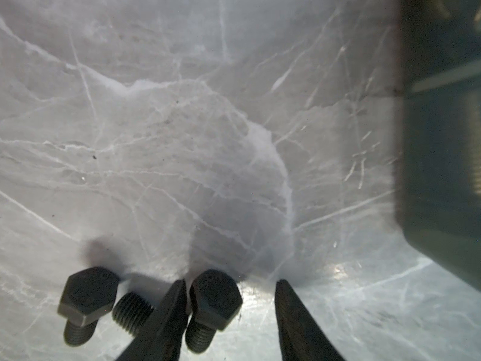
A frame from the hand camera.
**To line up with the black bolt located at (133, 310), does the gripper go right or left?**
left

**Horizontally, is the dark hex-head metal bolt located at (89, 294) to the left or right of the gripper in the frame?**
left

